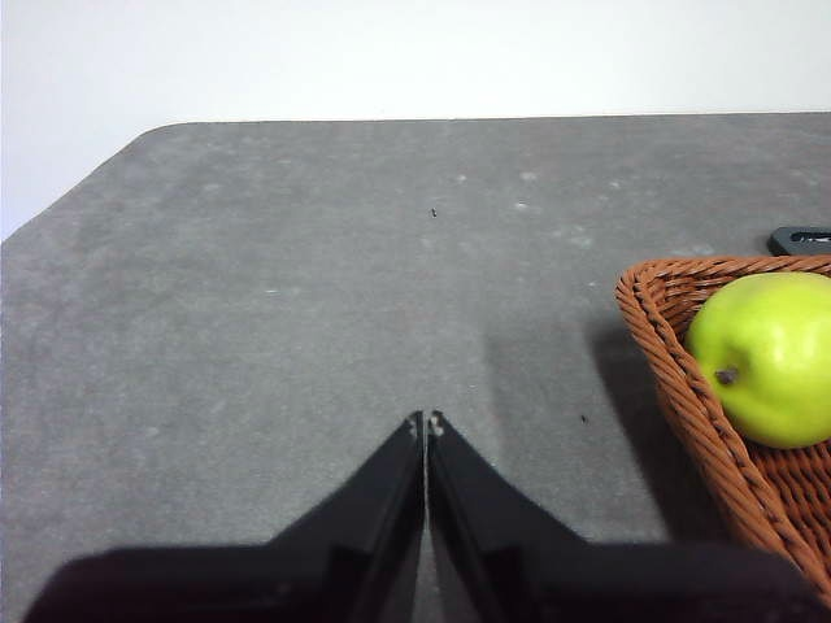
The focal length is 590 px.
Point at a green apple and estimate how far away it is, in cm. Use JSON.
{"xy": [760, 334], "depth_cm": 23.1}
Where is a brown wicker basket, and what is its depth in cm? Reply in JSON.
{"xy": [771, 493], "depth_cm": 18.9}
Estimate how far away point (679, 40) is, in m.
0.699
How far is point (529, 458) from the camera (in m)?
0.277
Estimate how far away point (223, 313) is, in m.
0.386
